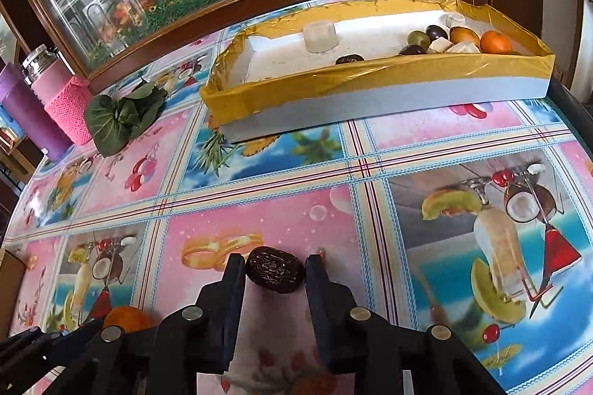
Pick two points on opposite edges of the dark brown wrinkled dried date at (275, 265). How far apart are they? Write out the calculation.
Physical size ≈ 2.0 cm
Opposite edges: (268, 289), (281, 250)
Apparent size = √((281 - 268)² + (289 - 250)²) = 41 px
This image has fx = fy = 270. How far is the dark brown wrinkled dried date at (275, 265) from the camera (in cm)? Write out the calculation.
Distance = focal length × physical size / apparent size = 270 × 2.0 / 41 = 13.2 cm
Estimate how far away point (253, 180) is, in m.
0.181
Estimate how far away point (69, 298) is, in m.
0.172
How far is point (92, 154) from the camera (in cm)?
32.8
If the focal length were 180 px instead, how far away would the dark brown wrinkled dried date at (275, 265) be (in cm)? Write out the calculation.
Distance = focal length × physical size / apparent size = 180 × 2.0 / 41 = 8.8 cm
